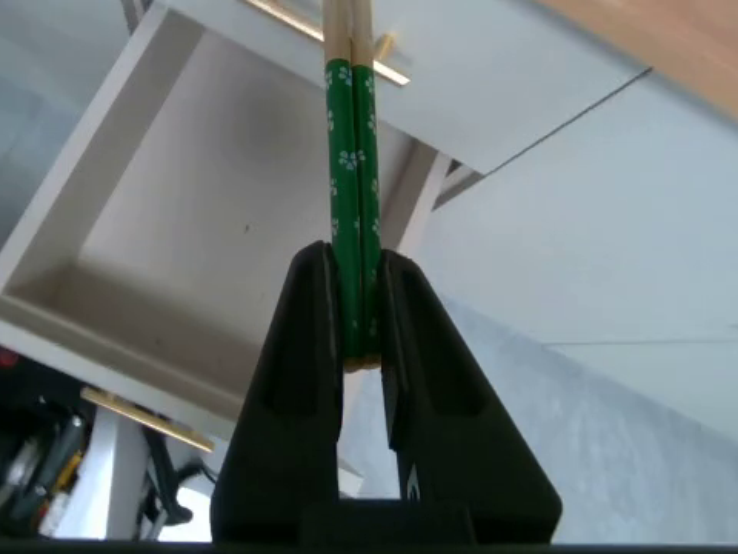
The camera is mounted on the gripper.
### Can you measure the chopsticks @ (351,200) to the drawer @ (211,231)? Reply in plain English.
As the crow flies, the chopsticks @ (351,200) to the drawer @ (211,231) is 52.9 cm.

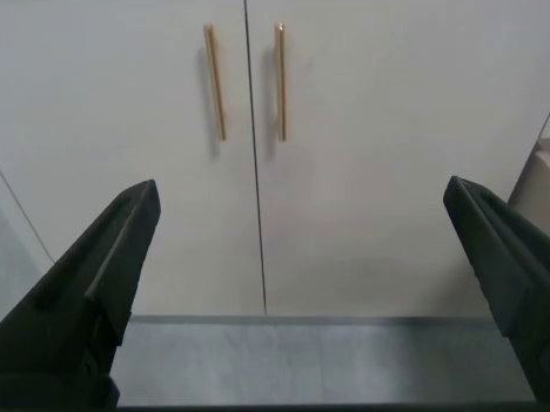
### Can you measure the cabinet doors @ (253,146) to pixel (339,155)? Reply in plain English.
As the crow flies, the cabinet doors @ (253,146) to pixel (339,155) is 13.0 cm.

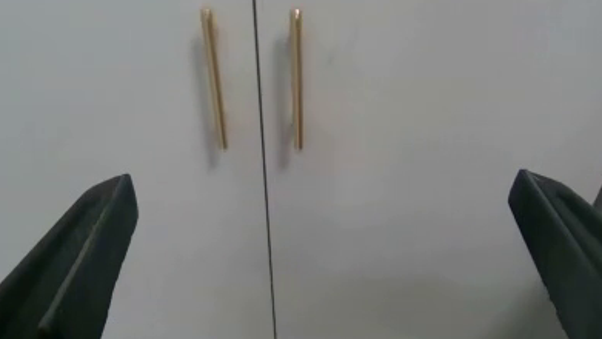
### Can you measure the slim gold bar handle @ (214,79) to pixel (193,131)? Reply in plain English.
As the crow flies, the slim gold bar handle @ (214,79) to pixel (193,131) is 9.2 cm.

